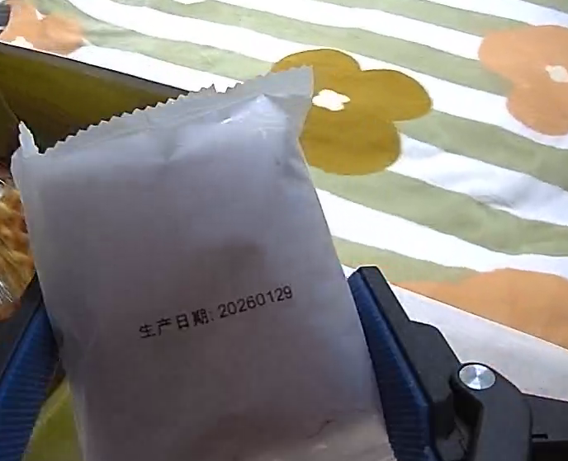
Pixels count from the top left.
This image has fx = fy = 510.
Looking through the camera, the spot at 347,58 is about 0.74 meters away.
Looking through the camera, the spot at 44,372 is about 0.09 meters away.
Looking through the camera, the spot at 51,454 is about 0.22 meters away.
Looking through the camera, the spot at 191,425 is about 0.09 meters away.
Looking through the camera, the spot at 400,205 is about 0.60 meters away.
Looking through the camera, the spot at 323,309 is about 0.10 meters away.
